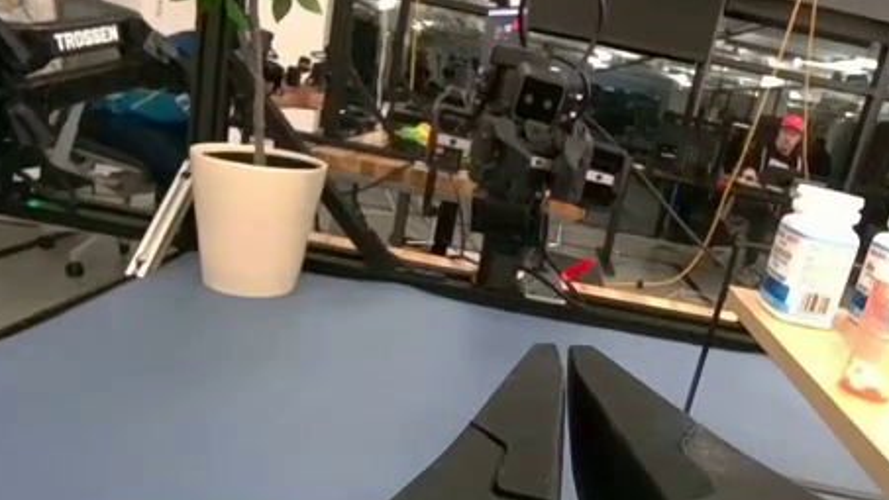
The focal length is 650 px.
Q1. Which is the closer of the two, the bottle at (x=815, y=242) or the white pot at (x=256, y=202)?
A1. The closer one is the bottle.

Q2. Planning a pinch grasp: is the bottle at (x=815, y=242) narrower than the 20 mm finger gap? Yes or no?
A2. no

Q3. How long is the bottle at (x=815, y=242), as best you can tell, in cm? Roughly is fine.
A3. I'd put the bottle at (x=815, y=242) at 8 cm.

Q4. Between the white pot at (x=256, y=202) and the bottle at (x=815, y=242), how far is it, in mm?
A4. 491 mm or so.

